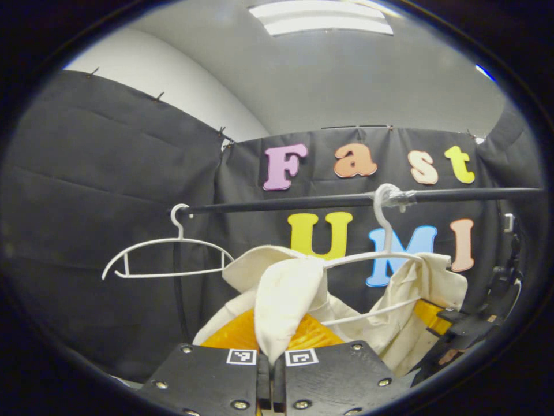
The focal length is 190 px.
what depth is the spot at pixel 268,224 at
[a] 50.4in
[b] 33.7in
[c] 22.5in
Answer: b
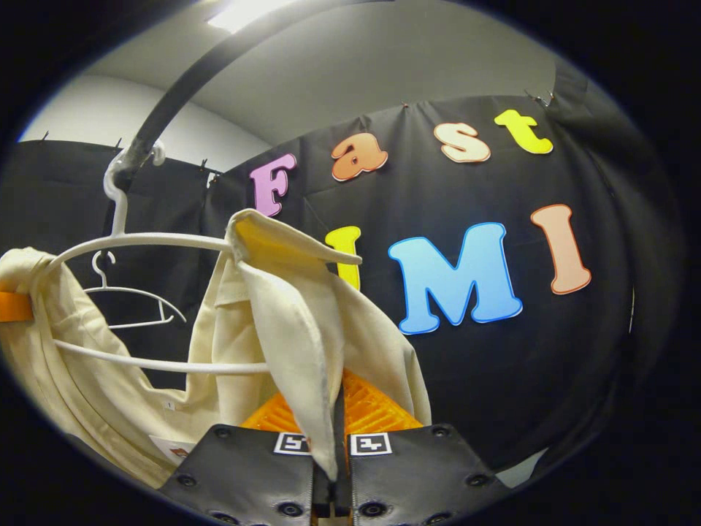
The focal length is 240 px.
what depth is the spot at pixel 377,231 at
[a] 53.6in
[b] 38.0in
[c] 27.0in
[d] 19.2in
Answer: c
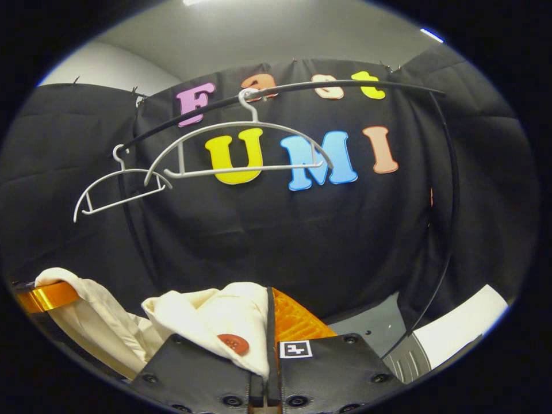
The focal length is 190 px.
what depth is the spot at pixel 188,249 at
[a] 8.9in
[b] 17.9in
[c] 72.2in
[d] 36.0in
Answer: d
